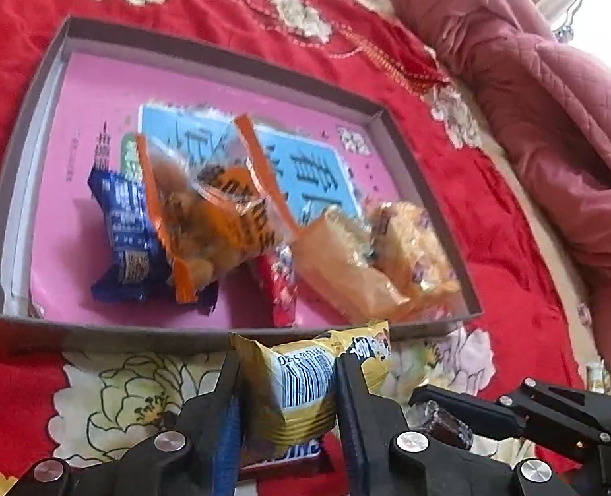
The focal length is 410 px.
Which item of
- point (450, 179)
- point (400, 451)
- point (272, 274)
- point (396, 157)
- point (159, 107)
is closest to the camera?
point (400, 451)

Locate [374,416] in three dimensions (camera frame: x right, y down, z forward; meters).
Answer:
(0.016, 0.040, 0.090)

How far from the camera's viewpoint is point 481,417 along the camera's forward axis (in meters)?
0.174

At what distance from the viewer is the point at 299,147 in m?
0.319

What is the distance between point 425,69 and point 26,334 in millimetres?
571

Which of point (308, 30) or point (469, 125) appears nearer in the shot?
point (308, 30)

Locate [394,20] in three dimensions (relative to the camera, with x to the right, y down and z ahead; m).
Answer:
(0.192, -0.491, 0.764)

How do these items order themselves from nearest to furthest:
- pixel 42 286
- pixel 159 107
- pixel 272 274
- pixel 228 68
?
1. pixel 42 286
2. pixel 272 274
3. pixel 159 107
4. pixel 228 68

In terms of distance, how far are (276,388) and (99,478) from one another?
4.9 cm

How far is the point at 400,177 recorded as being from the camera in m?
0.362

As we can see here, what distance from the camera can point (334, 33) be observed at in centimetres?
47.8

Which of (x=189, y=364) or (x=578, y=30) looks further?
(x=578, y=30)

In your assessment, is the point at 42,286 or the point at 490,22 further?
the point at 490,22

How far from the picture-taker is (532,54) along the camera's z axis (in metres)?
0.603

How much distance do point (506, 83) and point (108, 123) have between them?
75.1 centimetres

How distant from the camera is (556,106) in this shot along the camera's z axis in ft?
2.070

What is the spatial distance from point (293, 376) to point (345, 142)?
0.957 ft

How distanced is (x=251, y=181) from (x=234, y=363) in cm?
9.4

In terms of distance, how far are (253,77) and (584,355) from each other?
0.549 m

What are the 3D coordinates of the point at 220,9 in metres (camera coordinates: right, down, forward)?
(-0.086, -0.246, 0.361)

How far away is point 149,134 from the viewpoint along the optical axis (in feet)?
0.787

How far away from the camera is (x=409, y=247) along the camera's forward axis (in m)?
0.273

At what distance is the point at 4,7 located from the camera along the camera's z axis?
0.696ft
